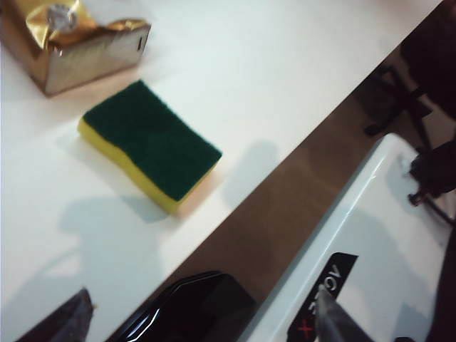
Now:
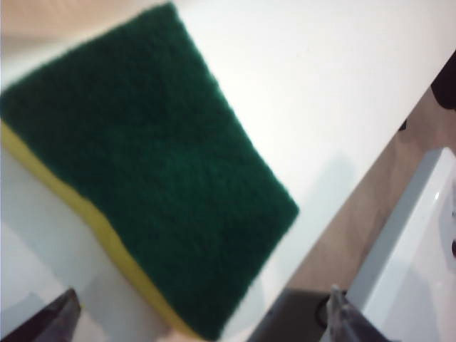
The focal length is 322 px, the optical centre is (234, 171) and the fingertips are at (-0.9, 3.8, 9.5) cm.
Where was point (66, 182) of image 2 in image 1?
[108, 139]
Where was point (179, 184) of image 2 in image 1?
[156, 144]
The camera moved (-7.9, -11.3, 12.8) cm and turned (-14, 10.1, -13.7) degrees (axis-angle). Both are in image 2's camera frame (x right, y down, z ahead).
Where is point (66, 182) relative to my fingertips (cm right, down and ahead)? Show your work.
In image 1: (108, 139)
Lens distortion: small
With the camera's turn undone = (108, 139) rotated by (14, -10.1, 13.7) degrees = (49, 7)
Shift in y = 7 - 182 = -175 px
Pixels from centre = 7 - 171 = -164 px
Depth = (focal length × move down - pixels from centre × move ahead) / shift = (322 × (-11.3) - (-164) × 12.8) / (-175) = (-3638.6 - (-2099.2)) / (-175) = -1539.4 / (-175) = 8.8 cm
Right of the camera = (x - centre x) × depth / focal length = (66 - 234) × 8.8 / 322 = -4.6 cm
Down from the camera = (y - centre y) × depth / focal length = (182 - 171) × 8.8 / 322 = 0.3 cm
From the fingertips = (right, down, depth) - fingertips = (-4.6, 0.3, 8.8) - (-0.9, 3.8, 9.5) = (-3.7, -3.5, -0.7) cm
Between the fingers? no
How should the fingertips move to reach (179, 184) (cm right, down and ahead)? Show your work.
In image 1: (156, 144)
Lens distortion: small
With the camera's turn undone = (156, 144) rotated by (14, -10.1, 13.7) degrees = (106, 30)
Shift in y = 30 - 184 = -154 px
Pixels from centre = 30 - 171 = -141 px
Depth = (focal length × move down - pixels from centre × move ahead) / shift = (322 × (-11.3) - (-141) × 12.8) / (-154) = (-3638.6 - (-1804.8)) / (-154) = -1833.8 / (-154) = 11.9 cm
Right of the camera = (x - centre x) × depth / focal length = (179 - 234) × 11.9 / 322 = -2.0 cm
Down from the camera = (y - centre y) × depth / focal length = (184 - 171) × 11.9 / 322 = 0.5 cm
From the fingertips = (right, down, depth) - fingertips = (-2.0, 0.5, 11.9) - (-0.9, 3.8, 9.5) = (-1.1, -3.3, 2.4) cm
Between the fingers? no
